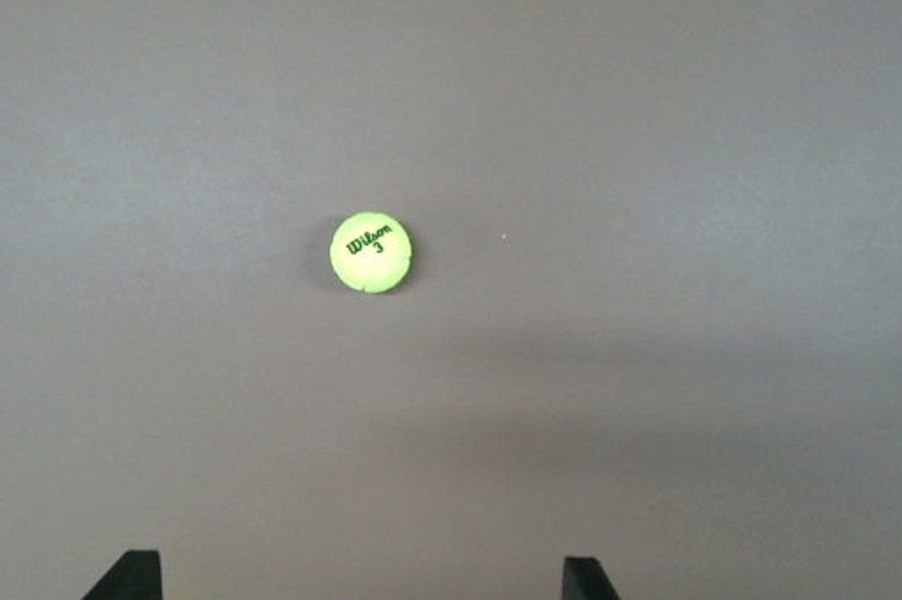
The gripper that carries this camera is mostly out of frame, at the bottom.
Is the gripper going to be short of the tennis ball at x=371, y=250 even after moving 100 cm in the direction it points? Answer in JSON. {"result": false}
